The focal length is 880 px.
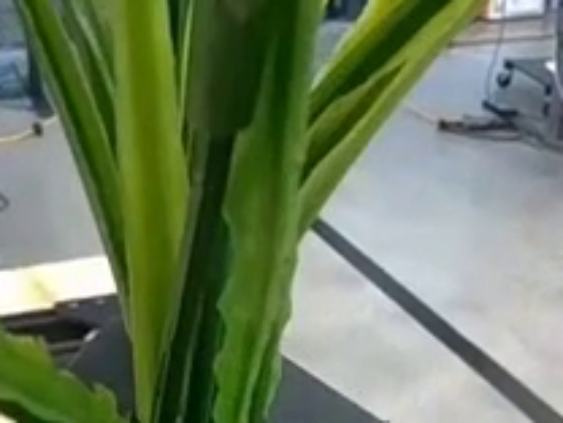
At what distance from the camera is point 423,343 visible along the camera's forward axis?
2275 mm

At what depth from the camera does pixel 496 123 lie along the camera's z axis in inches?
151.02

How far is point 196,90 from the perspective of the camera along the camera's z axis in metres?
0.077

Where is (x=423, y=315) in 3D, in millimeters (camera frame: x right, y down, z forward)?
(353, 271, 2412)

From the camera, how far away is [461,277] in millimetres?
2621

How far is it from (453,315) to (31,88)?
8.107 ft

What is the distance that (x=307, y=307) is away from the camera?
95.28 inches

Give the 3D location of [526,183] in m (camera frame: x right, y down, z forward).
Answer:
(0.831, -0.100, 3.319)

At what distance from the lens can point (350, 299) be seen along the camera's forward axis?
8.093 feet

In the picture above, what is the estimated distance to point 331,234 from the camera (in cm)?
286.4

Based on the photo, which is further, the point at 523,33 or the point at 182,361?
the point at 523,33

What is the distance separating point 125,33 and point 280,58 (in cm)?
1.4

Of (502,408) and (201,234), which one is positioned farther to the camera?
(502,408)

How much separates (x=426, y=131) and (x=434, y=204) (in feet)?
2.717

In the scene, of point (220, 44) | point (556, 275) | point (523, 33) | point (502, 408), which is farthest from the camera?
point (523, 33)

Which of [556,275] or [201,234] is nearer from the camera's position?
[201,234]

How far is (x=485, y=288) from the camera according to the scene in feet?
8.390

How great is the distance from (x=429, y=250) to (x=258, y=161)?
9.004 feet

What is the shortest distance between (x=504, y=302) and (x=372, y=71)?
248.6 cm

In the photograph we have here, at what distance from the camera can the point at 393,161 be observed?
11.497 feet

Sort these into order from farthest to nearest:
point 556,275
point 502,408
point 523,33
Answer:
point 523,33 → point 556,275 → point 502,408

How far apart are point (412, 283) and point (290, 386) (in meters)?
2.515

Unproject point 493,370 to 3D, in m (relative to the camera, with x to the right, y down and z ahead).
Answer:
(0.476, 0.368, 2.179)
